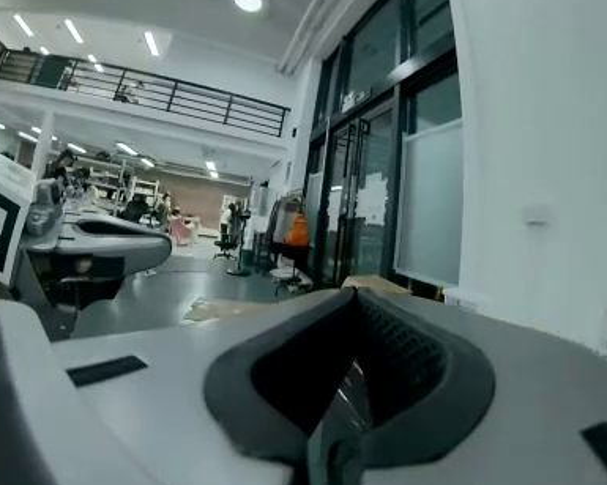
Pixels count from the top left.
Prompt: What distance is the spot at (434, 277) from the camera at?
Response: 163.2 centimeters or so.

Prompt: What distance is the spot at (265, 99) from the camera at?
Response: 482.4 centimeters or so.

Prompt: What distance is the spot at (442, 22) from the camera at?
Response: 130.3 centimeters or so.

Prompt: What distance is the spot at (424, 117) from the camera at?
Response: 168.4 centimeters or so.

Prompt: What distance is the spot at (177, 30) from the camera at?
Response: 348.0 centimeters or so.

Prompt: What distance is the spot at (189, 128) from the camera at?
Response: 434.6 centimeters or so.

